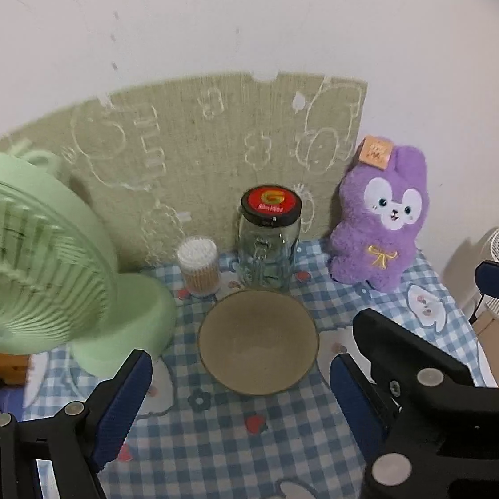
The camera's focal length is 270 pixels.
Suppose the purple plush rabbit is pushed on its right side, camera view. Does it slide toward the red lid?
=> yes
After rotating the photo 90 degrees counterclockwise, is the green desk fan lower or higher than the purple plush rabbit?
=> lower
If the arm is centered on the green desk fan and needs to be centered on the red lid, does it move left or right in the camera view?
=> right
